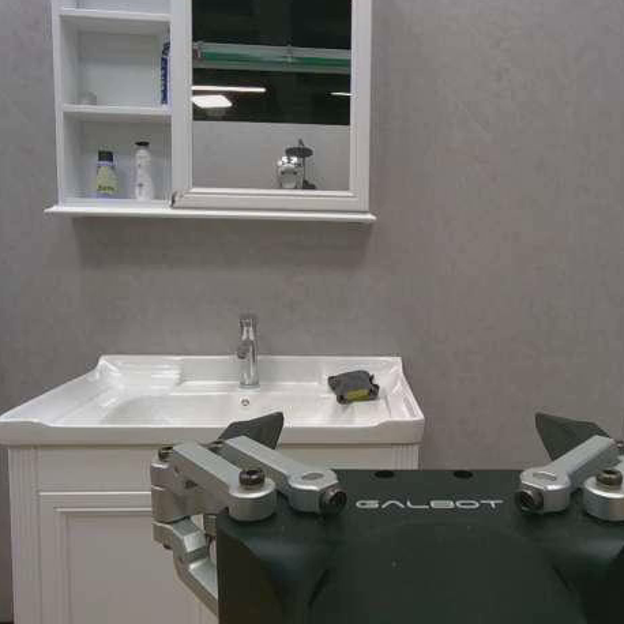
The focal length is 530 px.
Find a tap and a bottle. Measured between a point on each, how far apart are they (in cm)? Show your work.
Tap: at (247, 350), depth ≈ 128.9 cm
Bottle: at (143, 187), depth ≈ 127.5 cm
Gap in the image plane ≈ 46.5 cm
Depth gap = 128.9 − 127.5 = 1.4 cm
Distance = √(gap in the image plane² + depth gap²) = √(46.5² + 1.4²) = 46.5 cm
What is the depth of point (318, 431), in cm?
96.8
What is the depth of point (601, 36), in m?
0.887
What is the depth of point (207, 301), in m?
1.311
